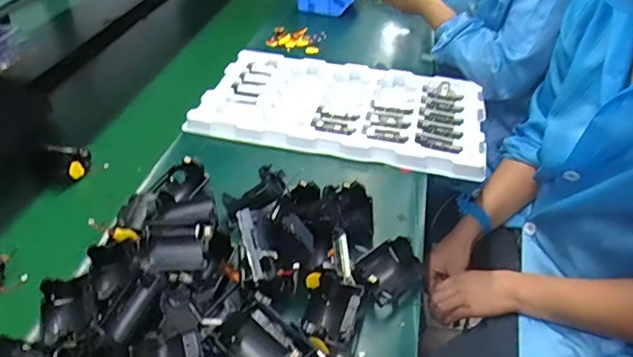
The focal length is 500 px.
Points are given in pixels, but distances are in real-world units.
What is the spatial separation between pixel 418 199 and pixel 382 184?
5.2 cm

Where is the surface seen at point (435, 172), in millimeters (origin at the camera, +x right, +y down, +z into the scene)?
(163, -8, 689)

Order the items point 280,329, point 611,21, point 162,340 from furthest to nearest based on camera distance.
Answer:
point 611,21
point 280,329
point 162,340

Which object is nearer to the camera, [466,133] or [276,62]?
[466,133]

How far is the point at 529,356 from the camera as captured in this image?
2.107 feet

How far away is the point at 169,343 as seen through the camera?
0.413 meters

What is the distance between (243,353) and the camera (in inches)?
17.33

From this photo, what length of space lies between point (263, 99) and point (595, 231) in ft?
1.682

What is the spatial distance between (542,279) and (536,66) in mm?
367

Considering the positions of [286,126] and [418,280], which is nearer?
[418,280]

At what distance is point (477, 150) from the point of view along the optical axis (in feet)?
2.313

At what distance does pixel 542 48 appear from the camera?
2.862ft

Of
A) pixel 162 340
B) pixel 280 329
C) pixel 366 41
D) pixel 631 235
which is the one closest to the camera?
pixel 162 340

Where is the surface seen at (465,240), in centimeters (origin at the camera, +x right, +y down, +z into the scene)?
(24.7, 10.3, 83.8)

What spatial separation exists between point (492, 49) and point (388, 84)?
19.2 centimetres

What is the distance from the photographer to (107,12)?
1.668 m

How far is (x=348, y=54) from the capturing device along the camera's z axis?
1.170 metres

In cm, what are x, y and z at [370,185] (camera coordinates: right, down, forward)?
(7.1, 0.9, 66.3)

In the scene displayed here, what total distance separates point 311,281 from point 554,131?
44.1 cm

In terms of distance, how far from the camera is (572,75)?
74.5 cm

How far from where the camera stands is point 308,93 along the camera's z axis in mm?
819

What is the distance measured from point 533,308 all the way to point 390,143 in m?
0.295
